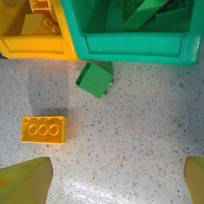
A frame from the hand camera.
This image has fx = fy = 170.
- the small green plastic brick near 94,80 distance from fingertips (centimeters): 11.1
- fingertips to the yellow three-stud brick near 43,129 (centimeters): 13.9
